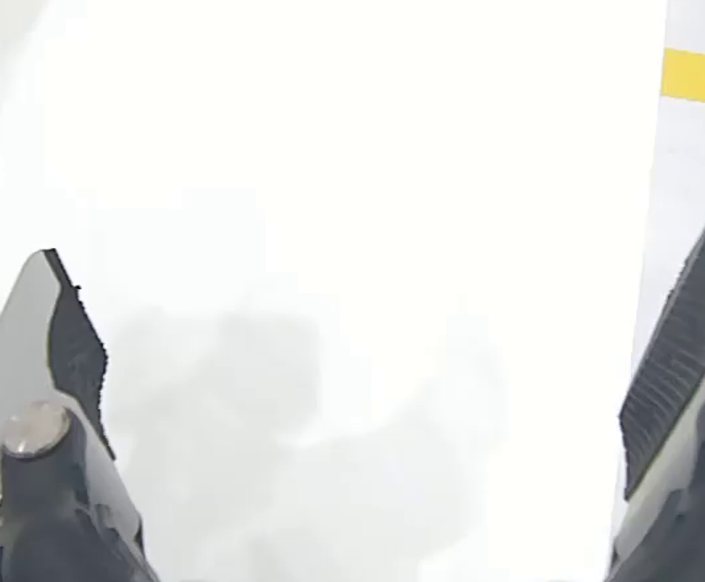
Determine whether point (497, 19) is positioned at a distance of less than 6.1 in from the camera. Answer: no
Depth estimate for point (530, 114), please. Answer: It's about 10.3 in away.
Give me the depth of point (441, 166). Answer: Roughly 10.0 in from the viewpoint.
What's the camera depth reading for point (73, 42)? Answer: The depth is 10.3 in.
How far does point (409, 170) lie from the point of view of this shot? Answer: 10.0 in or so.
